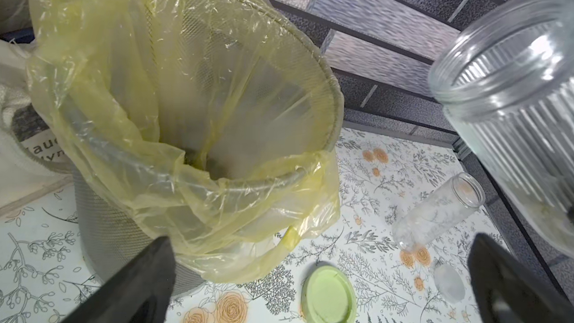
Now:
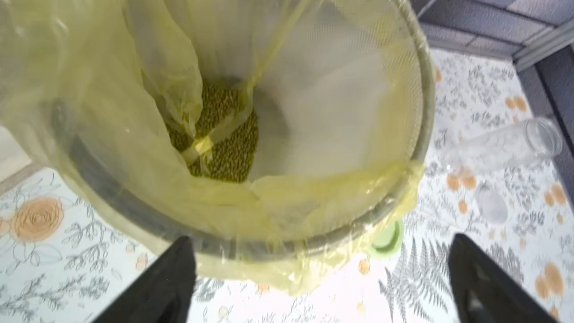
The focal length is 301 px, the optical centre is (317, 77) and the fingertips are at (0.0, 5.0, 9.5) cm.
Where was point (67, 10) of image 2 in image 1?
[90, 3]
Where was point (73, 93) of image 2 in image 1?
[78, 58]
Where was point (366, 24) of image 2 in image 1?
[297, 81]
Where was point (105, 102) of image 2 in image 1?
[89, 81]
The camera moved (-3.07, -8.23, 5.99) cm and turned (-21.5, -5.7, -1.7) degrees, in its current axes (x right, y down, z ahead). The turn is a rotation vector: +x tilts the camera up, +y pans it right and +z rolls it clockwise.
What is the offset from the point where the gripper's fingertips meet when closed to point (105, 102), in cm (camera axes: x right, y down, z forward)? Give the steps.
Match in image 1: (89, 81)
Lens distortion: small
Corrected for the turn = (89, 81) rotated by (21.5, 5.7, 1.7) degrees = (121, -40)
Shift in y = -40 - 102 = -142 px
Pixels from centre = -40 - 77 = -117 px
Depth = (focal length * move down - pixels from centre * move ahead) / shift = (301 * (-8.23) - (-117) * 5.99) / (-142) = (-2477.23 - (-700.83)) / (-142) = -1776.4 / (-142) = 12.5 cm
Right of the camera = (x - centre x) * depth / focal length = (105 - 317) * 12.5 / 301 = -8.8 cm
Down from the camera = (y - centre y) * depth / focal length = (102 - 77) * 12.5 / 301 = 1.0 cm
Offset = (right, down, depth) - fingertips = (-8.8, 1.0, 12.5) - (0.0, 5.0, 9.5) = (-8.8, -4.0, 3.0) cm
Between the fingers? no
